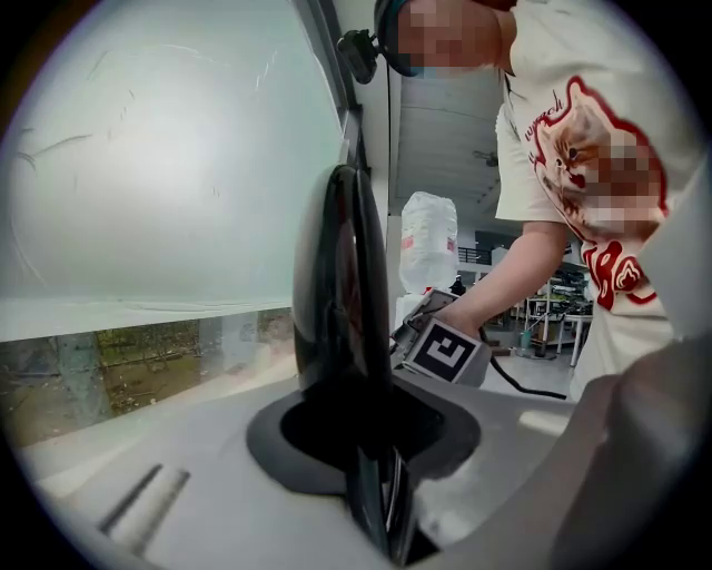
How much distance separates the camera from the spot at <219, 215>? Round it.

30 centimeters

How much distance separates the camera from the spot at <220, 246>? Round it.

32 centimeters

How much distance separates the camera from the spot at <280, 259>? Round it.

58 centimeters

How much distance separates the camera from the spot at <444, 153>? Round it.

183 centimeters

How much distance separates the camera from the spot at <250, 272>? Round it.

43 centimeters

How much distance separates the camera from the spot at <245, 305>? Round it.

41 centimeters

